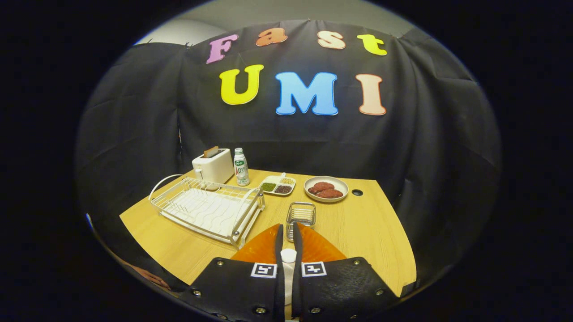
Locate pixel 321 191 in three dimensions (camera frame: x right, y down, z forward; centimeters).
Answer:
(13.6, 12.4, 62.2)

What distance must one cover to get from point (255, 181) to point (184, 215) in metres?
0.412

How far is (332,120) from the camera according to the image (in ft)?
2.494

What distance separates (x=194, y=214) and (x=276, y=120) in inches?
27.01

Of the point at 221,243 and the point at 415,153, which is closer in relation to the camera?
the point at 221,243

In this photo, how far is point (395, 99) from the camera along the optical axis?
61.8 cm

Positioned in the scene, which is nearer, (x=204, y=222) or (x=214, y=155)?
(x=204, y=222)

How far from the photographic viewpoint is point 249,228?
395mm

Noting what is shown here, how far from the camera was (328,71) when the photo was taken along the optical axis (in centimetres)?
64.3

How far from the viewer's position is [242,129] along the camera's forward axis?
0.848 metres

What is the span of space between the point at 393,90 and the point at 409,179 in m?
0.637

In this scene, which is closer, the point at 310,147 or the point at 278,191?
the point at 278,191

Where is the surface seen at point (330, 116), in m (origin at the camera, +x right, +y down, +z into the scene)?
(0.224, -0.320, 0.754)

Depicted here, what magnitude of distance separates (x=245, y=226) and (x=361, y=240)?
35.8 centimetres

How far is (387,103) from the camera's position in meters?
0.649

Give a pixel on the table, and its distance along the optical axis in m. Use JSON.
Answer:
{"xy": [358, 228], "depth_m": 0.389}

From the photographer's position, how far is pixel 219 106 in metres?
0.803

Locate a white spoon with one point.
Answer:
(288,256)

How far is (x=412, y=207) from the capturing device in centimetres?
61.9
